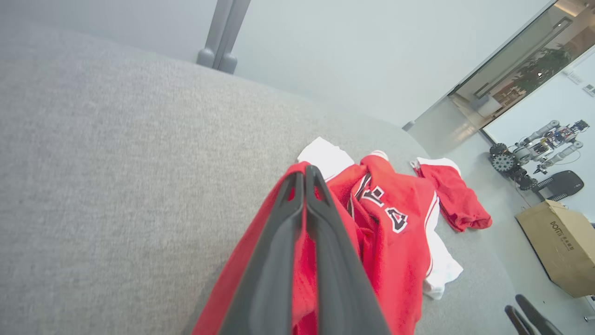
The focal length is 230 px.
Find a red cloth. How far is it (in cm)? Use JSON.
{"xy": [466, 214], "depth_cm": 40.2}
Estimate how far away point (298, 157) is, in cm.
28.6
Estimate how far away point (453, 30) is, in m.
0.777
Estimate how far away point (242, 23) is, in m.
0.583
